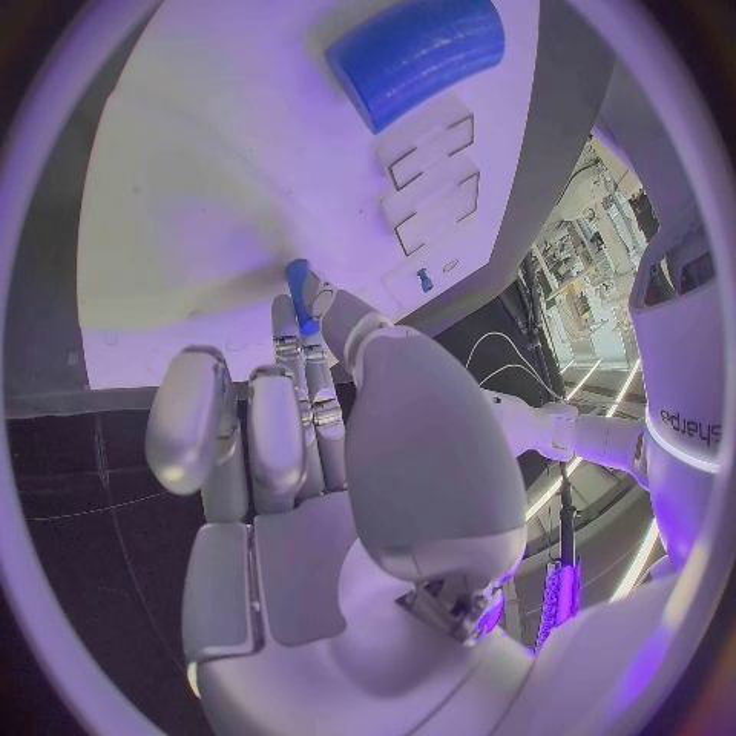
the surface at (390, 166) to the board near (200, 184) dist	10 centimetres
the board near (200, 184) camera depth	6 centimetres
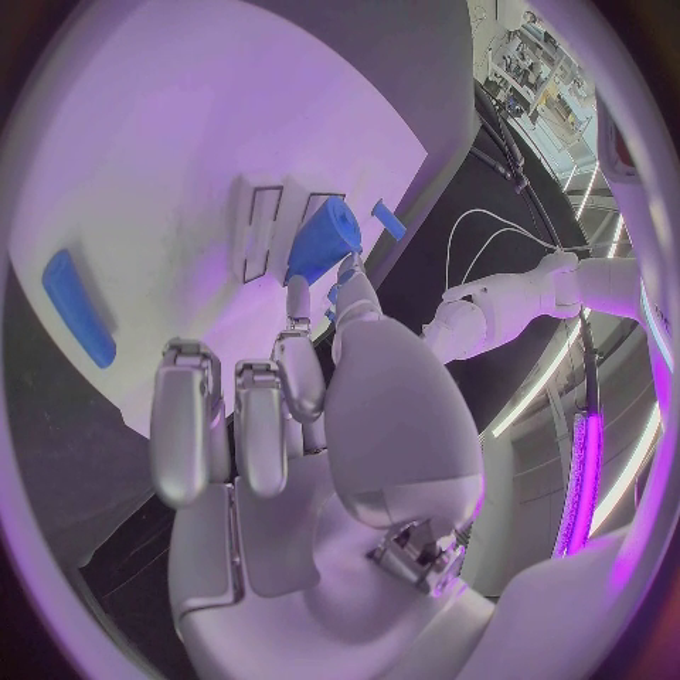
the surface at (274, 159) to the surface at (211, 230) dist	5 centimetres
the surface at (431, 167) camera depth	28 centimetres
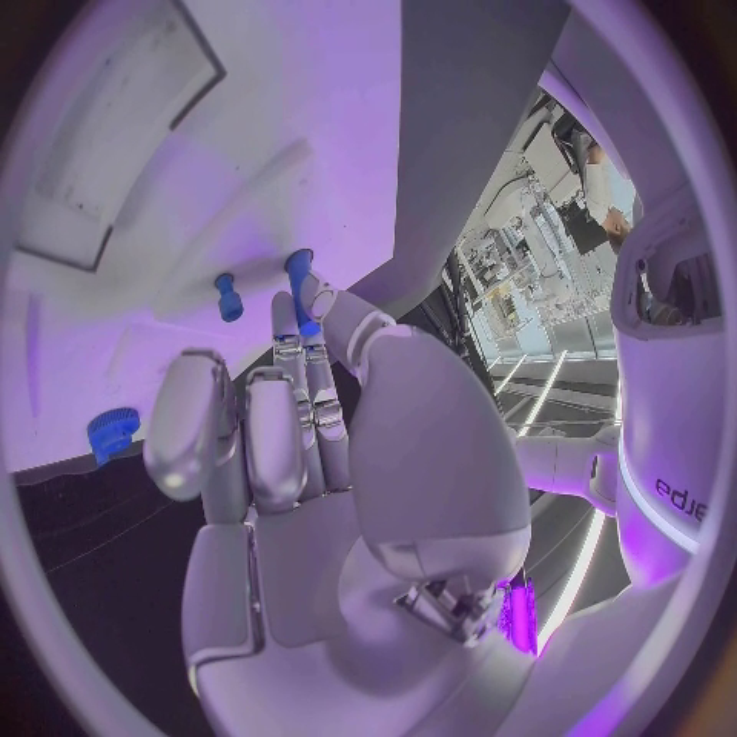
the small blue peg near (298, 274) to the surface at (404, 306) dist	46 centimetres
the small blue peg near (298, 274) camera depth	13 centimetres
